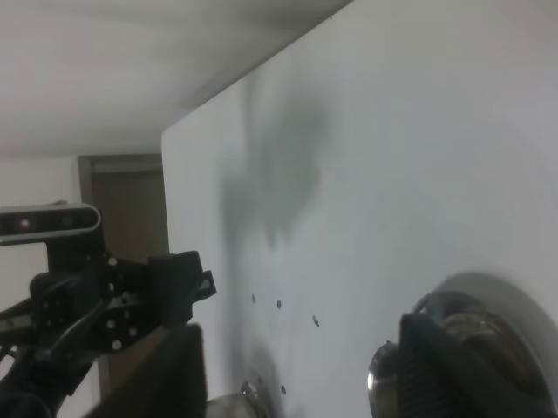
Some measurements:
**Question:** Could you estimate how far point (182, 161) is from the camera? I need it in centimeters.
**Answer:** 80.6 cm.

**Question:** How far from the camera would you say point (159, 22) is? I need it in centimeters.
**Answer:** 42.9 cm.

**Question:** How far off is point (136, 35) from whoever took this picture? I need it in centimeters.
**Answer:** 44.9 cm.

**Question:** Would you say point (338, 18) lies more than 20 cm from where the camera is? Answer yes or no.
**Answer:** Yes.

